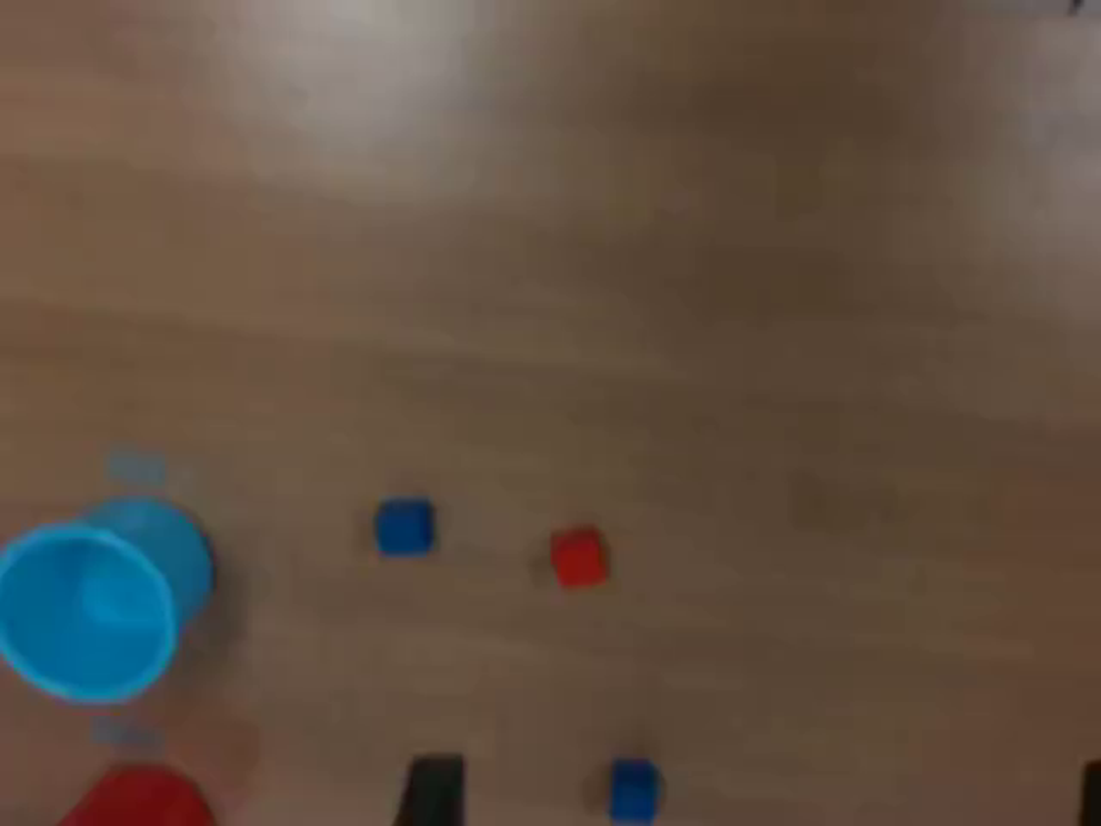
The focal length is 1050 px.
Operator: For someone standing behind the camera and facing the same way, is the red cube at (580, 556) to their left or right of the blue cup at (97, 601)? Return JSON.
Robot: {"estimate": "right"}
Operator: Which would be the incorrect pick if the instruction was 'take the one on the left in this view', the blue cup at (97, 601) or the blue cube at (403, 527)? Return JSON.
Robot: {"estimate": "the blue cube"}
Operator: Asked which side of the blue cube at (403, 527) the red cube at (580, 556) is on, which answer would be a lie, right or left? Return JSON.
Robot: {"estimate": "left"}
